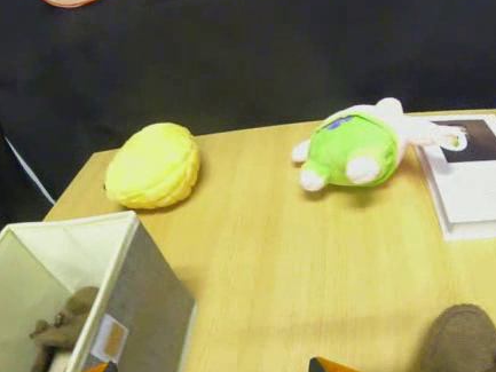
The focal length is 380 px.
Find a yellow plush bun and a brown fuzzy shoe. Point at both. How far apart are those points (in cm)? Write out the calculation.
Yellow plush bun: at (151, 173), depth ~ 55.8 cm
Brown fuzzy shoe: at (467, 359), depth ~ 22.6 cm
Gap across the image ~ 35.7 cm
Depth gap = 55.8 - 22.6 = 33.2 cm
Straight-line distance = sqrt(gap across the image**2 + depth gap**2) = sqrt(35.7**2 + 33.2**2) = 48.8 cm
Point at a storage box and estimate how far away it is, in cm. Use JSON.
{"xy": [49, 256], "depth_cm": 40.4}
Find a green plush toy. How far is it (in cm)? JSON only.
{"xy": [351, 156], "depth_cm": 42.8}
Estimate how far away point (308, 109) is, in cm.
75.2
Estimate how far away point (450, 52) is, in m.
0.550
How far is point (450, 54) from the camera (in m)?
0.554
